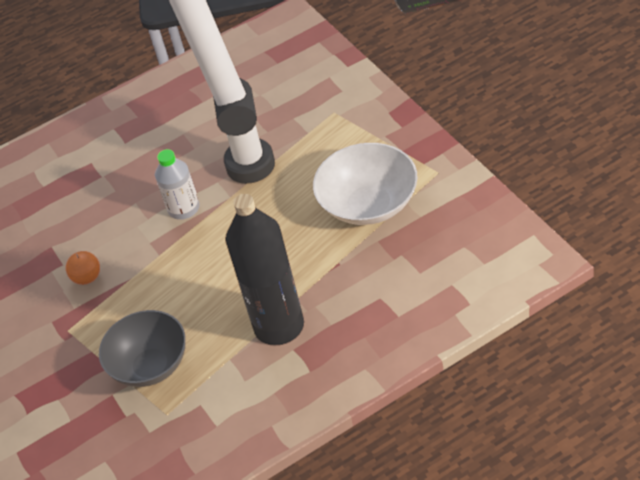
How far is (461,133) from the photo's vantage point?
3.505m

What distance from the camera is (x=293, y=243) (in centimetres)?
219.7

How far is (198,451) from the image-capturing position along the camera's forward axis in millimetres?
1945

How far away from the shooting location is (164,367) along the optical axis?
2.055 m

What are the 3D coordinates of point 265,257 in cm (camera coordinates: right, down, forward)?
(-8.3, 2.7, 188.9)

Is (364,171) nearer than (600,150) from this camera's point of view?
Yes

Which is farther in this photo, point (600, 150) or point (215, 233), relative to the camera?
point (600, 150)

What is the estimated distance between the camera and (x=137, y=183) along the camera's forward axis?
2.353 metres

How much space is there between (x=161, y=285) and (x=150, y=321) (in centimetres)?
11.1

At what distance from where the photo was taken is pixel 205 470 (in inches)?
75.60

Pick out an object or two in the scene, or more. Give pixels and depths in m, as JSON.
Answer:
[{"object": "bowl", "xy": [365, 183], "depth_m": 2.259}]

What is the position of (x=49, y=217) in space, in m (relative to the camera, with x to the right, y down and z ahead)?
(-0.510, -0.042, 2.329)

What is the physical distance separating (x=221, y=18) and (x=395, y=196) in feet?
6.367

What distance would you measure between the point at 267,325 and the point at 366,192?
1.198ft

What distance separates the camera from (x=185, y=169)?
221.5 cm

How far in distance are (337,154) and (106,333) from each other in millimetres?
531

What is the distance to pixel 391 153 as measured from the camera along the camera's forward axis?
2238 mm

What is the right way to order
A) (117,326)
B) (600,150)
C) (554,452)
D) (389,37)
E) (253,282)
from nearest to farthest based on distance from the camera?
(253,282)
(117,326)
(554,452)
(600,150)
(389,37)
